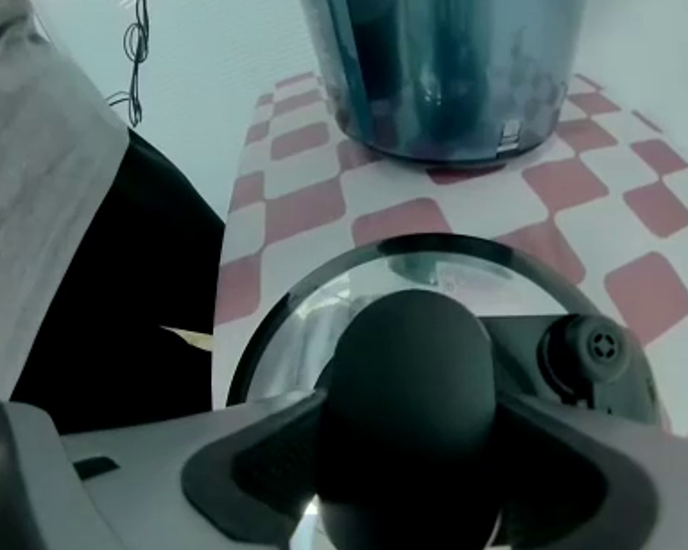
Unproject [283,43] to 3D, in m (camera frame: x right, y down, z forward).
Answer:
(-0.247, -0.779, 0.778)

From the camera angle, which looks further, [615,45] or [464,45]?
[615,45]

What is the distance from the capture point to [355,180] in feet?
0.89

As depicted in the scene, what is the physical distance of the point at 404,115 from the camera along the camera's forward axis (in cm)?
19.3

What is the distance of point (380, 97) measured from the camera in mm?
190

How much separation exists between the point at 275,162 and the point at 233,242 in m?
0.12

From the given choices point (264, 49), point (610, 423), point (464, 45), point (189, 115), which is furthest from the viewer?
point (189, 115)

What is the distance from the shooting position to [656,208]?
15.0 cm

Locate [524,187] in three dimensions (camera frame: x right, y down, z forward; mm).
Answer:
(164, -84, 208)

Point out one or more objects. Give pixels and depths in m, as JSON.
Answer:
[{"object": "pressure cooker pot", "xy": [447, 29], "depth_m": 0.125}]

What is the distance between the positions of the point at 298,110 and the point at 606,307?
470mm

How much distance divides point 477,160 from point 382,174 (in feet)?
0.32

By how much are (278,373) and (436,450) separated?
0.353 feet

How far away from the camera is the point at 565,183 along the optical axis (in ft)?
0.65

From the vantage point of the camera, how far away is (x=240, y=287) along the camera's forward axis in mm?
244

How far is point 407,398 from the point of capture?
9.2 centimetres

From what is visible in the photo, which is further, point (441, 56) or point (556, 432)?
point (441, 56)

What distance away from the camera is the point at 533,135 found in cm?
18.1
